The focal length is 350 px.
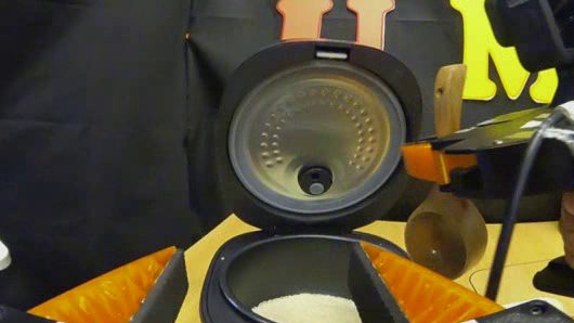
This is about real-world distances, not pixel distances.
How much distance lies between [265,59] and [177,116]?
0.69 meters

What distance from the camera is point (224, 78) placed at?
89.3 cm

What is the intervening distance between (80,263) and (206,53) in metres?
0.77

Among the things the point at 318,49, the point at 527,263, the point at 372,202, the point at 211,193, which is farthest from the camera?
the point at 211,193

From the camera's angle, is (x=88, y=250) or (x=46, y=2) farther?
(x=88, y=250)

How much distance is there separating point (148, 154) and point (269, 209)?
0.63m

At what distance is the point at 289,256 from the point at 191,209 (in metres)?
0.71

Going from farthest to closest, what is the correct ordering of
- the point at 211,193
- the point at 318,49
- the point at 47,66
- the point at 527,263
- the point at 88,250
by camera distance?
1. the point at 211,193
2. the point at 88,250
3. the point at 47,66
4. the point at 527,263
5. the point at 318,49

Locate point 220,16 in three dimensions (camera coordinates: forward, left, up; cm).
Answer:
(86.9, 18.7, 45.4)

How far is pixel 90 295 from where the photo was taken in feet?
0.33

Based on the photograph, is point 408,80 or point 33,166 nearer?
point 408,80

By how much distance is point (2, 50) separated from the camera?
1.798 feet

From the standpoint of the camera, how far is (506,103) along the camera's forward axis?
67.6cm

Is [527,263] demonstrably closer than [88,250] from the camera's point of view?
Yes

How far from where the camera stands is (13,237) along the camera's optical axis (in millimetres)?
654

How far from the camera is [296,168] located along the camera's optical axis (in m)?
0.39

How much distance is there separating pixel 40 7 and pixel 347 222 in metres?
0.83

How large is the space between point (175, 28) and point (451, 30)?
0.74m

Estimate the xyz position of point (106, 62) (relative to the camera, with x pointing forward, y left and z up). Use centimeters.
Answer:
(75.4, 46.0, 27.1)

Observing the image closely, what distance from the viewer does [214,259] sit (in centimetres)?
33.1

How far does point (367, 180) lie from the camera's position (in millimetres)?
399

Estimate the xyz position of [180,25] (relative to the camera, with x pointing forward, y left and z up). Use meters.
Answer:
(0.880, 0.308, 0.435)

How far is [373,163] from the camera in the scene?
15.42 inches
